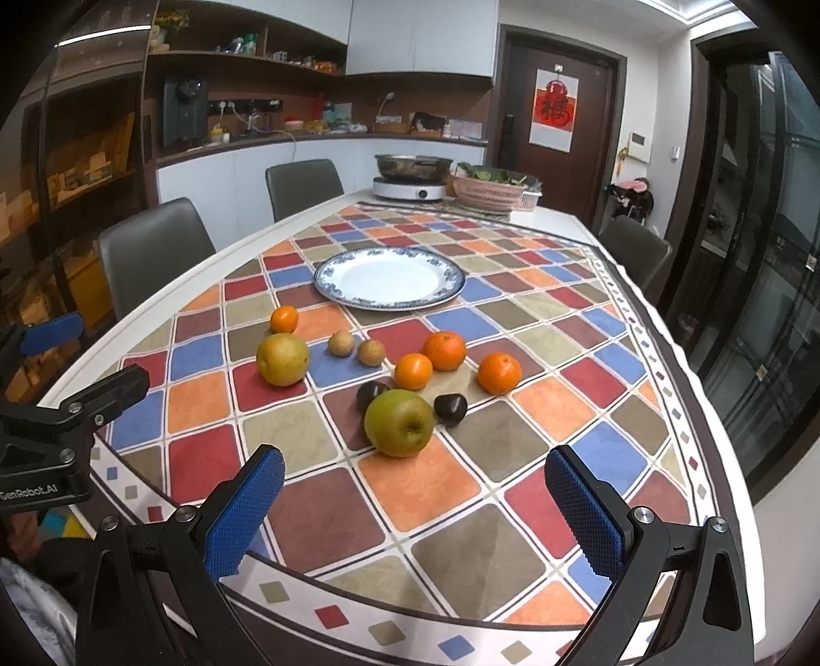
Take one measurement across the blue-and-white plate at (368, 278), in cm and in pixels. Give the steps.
True span: about 21.6 cm
Edges: (314, 279), (465, 279)
Span in the image = 465 - 314 = 151 px
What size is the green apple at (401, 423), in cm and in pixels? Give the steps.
True span: about 4.9 cm
Edges: (367, 407), (430, 438)
Span in the image = sqrt((430 - 367)^2 + (438 - 407)^2) = 70 px
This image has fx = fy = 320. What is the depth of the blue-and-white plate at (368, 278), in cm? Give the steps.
Distance from the camera = focal length * true span / span in the image = 320 * 21.6 / 151 = 45.8 cm
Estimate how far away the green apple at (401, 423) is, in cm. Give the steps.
Distance from the camera = focal length * true span / span in the image = 320 * 4.9 / 70 = 22.4 cm
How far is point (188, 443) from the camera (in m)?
0.211
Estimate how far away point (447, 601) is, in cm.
14.5
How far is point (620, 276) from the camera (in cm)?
60.1
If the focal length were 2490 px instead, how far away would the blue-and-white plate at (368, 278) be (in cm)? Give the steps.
Distance from the camera = focal length * true span / span in the image = 2490 * 21.6 / 151 = 356.2 cm
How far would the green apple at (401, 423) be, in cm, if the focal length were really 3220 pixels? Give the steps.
Distance from the camera = focal length * true span / span in the image = 3220 * 4.9 / 70 = 225.4 cm
